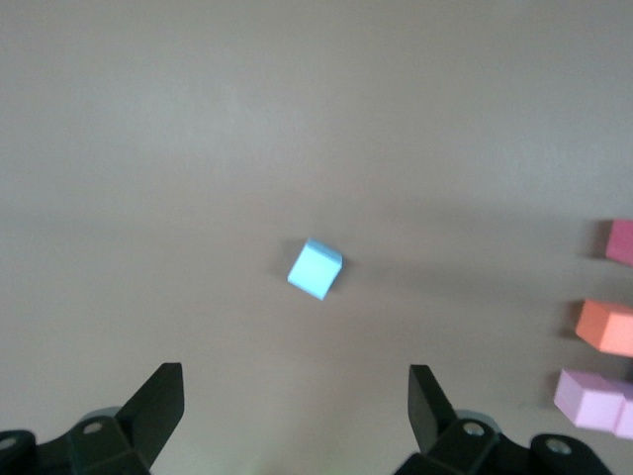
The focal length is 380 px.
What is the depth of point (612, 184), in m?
0.572
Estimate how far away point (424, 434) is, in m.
0.129
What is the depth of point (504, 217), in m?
0.591
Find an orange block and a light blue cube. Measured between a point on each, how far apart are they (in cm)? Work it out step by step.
Orange block: at (605, 326), depth ≈ 55.6 cm
Light blue cube: at (317, 266), depth ≈ 56.2 cm
Difference in the image plane ≈ 43.0 cm
Depth difference = 56.2 − 55.6 = 0.6 cm
Total distance = √(difference in the image plane² + depth difference²) = √(43.0² + 0.6²) = 43.0 cm
